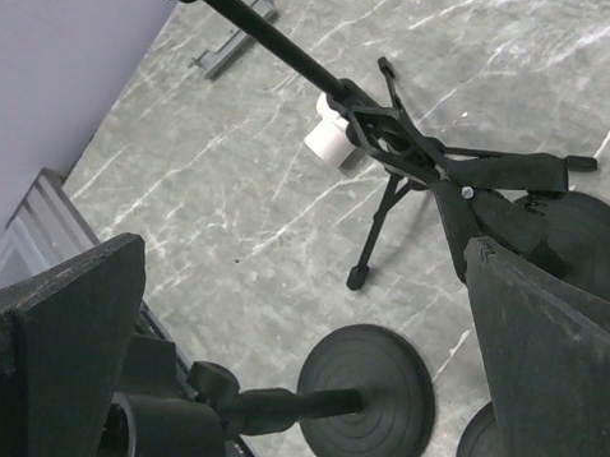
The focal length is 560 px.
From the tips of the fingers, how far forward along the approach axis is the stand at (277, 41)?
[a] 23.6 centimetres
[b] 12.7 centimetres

[b] 12.7 centimetres

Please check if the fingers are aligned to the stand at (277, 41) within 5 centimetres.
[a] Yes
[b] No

[a] Yes

